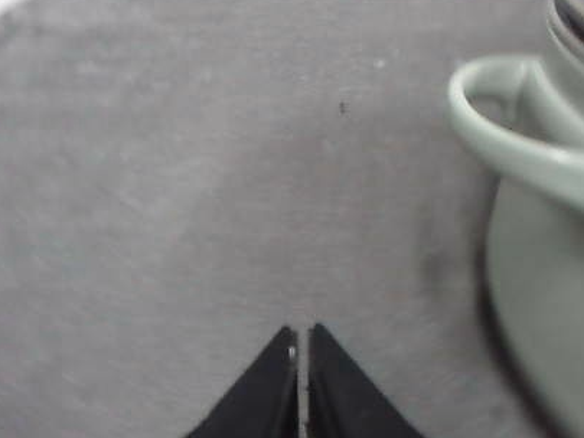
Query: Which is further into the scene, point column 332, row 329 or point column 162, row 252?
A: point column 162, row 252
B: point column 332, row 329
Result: A
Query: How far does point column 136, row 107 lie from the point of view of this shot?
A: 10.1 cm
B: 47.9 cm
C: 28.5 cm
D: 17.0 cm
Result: B
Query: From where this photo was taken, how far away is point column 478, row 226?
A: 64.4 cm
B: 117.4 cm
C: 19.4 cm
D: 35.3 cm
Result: D
